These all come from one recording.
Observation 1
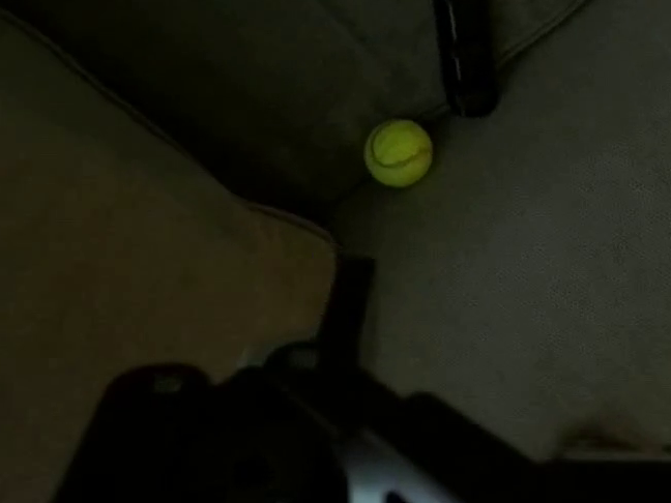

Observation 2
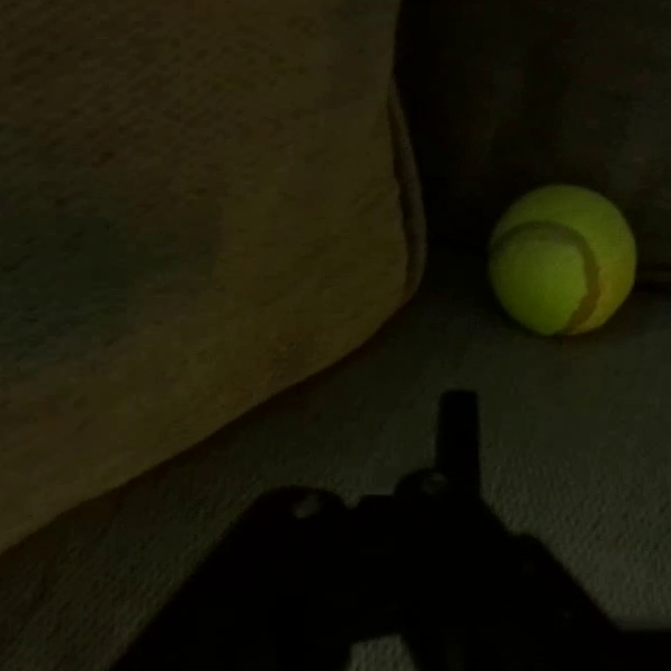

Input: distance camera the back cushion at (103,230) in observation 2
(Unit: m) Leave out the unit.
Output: 0.185
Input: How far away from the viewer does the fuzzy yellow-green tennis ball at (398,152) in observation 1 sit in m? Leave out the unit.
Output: 0.681
